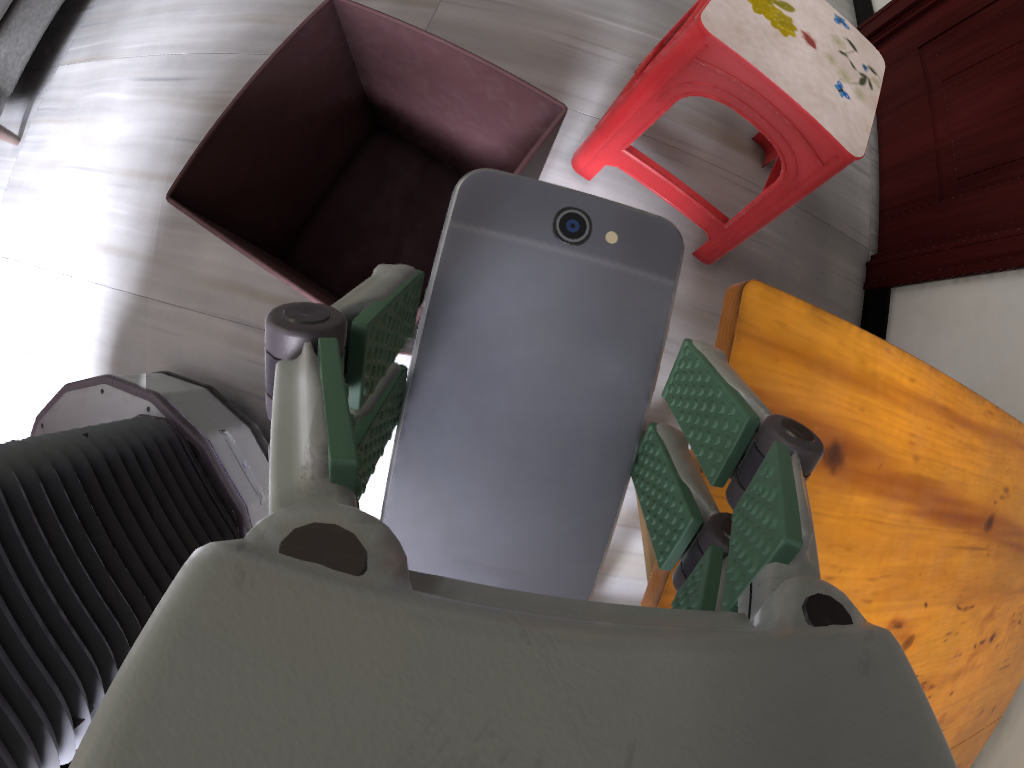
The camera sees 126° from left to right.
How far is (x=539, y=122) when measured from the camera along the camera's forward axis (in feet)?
1.720

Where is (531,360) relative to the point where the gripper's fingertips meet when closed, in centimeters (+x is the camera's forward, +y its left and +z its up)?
(1.3, 0.1, 1.2)

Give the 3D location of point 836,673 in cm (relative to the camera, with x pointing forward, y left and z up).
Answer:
(3.2, -3.3, -2.9)

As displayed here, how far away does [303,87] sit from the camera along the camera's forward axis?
0.528 m

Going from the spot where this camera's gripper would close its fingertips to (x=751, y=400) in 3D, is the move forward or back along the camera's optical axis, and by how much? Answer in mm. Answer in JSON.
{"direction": "back", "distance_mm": 29}

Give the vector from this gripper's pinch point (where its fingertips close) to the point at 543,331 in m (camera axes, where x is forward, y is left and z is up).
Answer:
(0.012, -0.002, 0.020)

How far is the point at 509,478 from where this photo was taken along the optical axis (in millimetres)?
145

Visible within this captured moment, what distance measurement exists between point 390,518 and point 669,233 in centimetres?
13.0

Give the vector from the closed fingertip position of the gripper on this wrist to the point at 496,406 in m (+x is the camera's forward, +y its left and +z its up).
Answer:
(0.013, 0.012, -0.002)

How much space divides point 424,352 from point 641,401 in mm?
70

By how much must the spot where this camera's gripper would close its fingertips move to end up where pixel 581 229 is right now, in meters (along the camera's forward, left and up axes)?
(0.009, -0.014, 0.052)

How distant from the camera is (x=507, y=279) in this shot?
13.9cm

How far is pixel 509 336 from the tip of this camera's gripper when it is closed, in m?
0.024

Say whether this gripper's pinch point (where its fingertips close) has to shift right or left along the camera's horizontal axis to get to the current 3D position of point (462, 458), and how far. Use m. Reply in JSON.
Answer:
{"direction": "left", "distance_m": 0.022}

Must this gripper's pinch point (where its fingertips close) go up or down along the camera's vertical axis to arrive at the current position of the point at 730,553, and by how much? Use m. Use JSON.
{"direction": "down", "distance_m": 0.028}

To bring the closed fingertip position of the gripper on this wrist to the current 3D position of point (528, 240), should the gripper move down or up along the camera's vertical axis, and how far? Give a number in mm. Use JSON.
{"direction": "up", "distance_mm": 48}

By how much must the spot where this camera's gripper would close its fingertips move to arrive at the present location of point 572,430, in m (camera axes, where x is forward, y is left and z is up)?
(0.016, -0.012, -0.010)

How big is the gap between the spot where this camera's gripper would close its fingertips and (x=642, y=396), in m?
0.038

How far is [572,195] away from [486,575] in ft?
0.416

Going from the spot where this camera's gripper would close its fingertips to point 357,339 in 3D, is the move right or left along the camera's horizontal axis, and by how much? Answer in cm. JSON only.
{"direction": "left", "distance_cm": 3.7}
